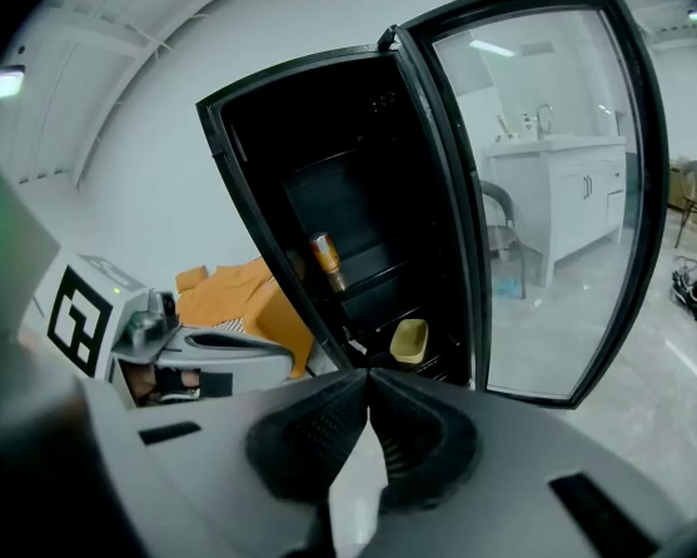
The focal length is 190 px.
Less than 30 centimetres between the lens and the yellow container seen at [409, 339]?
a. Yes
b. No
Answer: b
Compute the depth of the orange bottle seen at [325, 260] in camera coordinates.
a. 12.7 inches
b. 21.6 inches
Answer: b
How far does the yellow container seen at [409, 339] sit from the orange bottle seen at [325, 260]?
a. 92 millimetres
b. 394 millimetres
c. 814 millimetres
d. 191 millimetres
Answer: b
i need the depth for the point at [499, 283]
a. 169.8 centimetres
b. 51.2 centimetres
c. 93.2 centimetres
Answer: c
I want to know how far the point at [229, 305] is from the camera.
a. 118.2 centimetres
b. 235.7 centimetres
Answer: a
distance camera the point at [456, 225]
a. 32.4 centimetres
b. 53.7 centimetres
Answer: a
